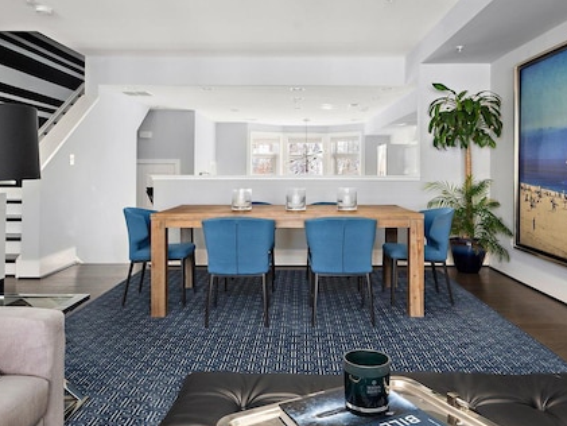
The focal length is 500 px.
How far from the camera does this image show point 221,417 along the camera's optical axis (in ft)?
4.04

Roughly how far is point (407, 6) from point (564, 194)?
209 cm

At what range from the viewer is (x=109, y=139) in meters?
7.02

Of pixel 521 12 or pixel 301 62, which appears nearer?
pixel 521 12

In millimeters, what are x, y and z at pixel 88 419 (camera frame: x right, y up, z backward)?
(-862, -915, -2188)

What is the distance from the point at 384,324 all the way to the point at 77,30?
4232 millimetres

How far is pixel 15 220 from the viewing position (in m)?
5.56

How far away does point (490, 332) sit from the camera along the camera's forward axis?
3376 millimetres

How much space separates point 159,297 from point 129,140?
4447 mm

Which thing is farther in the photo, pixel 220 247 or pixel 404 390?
pixel 220 247

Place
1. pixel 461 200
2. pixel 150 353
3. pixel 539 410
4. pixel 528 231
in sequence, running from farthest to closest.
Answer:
pixel 461 200, pixel 528 231, pixel 150 353, pixel 539 410

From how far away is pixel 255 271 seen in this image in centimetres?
362

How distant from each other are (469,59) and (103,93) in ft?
15.2

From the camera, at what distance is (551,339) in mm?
3246

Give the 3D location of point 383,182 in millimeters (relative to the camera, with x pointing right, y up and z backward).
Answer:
(1207, 361, -5995)

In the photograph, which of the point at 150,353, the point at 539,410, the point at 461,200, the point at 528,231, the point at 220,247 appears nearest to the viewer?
the point at 539,410

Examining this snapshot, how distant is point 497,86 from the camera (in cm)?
558

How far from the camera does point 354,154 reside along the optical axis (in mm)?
11945

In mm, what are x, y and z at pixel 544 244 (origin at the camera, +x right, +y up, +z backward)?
(2362, -288, -4430)

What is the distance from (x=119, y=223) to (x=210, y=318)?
12.0 feet

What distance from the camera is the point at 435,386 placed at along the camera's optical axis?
1.40m

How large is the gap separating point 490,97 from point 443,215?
2.34 m

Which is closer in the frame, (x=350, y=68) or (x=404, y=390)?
(x=404, y=390)
